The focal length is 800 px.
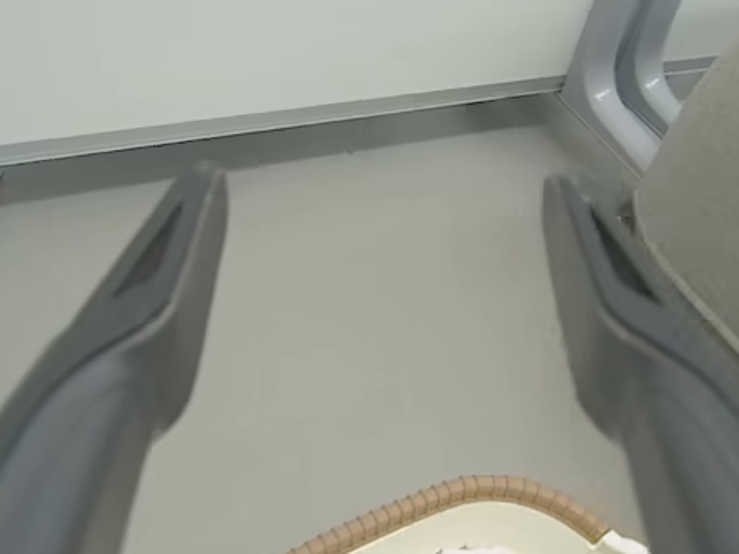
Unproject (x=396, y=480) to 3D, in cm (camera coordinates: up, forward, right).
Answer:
(-13.3, 55.2, 1.8)

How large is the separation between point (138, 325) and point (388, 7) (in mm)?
594

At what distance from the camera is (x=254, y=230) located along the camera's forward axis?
0.67 metres

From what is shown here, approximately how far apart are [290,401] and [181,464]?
0.281 feet

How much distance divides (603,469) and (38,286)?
0.43 m

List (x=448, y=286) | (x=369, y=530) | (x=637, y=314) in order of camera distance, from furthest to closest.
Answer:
(x=448, y=286) → (x=369, y=530) → (x=637, y=314)

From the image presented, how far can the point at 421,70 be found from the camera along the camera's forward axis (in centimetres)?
69.7

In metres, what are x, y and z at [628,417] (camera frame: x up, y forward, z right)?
(-0.014, 0.085, 0.027)

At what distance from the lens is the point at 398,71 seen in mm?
687

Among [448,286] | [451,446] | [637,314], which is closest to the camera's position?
[637,314]

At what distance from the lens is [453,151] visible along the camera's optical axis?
2.588ft

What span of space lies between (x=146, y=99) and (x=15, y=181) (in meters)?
0.15

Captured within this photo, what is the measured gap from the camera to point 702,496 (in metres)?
0.07

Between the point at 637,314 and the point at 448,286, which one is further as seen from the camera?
the point at 448,286

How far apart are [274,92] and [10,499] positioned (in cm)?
60.6

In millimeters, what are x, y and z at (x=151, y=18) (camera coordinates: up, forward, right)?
(186, 546, -158)

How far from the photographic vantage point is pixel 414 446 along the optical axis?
0.57 meters

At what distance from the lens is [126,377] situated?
80 mm

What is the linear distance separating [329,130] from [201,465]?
37.1 cm

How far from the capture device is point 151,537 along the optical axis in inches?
19.53

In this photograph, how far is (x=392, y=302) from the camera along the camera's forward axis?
64.9cm

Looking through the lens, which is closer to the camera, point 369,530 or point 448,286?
point 369,530
